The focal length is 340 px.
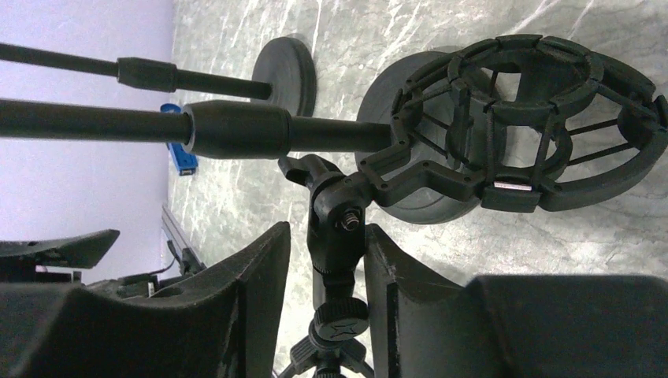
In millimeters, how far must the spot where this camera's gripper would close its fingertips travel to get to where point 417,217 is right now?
89

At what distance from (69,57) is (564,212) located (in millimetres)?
329

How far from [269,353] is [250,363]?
22 mm

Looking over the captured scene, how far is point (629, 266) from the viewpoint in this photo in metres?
0.148

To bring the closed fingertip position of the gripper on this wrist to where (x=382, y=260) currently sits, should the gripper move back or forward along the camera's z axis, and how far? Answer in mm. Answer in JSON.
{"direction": "back", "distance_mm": 51}

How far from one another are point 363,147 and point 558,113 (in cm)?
9.2

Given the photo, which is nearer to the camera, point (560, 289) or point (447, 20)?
point (560, 289)

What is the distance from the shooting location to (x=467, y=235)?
0.206 meters

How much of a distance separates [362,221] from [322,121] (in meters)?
0.064

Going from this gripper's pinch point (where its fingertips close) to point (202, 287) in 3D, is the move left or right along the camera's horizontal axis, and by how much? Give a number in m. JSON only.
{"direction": "left", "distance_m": 0.025}

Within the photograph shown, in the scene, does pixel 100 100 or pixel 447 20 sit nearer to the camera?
pixel 447 20

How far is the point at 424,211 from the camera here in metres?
0.212

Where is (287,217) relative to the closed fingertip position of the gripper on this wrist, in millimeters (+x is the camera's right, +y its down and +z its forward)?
(-52, 14, 221)

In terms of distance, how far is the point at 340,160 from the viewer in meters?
0.294

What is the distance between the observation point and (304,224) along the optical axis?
345 millimetres

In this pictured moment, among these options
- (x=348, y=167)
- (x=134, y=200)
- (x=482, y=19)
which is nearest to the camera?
(x=482, y=19)

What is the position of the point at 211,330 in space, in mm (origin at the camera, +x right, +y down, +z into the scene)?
(-23, 25, 60)

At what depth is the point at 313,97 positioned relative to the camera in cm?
31.5

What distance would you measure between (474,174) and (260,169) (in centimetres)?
32.9

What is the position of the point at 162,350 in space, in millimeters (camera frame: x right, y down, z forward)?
(-26, 24, 49)

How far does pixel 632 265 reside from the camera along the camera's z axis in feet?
0.482

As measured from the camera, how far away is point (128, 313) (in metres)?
0.041

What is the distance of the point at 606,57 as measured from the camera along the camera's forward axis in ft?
0.451

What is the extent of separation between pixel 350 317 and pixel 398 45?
7.41 inches

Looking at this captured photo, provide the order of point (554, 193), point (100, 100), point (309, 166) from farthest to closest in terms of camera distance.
point (100, 100) → point (309, 166) → point (554, 193)

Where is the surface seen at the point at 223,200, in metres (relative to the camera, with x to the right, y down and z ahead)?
(-0.175, 0.019, 0.512)
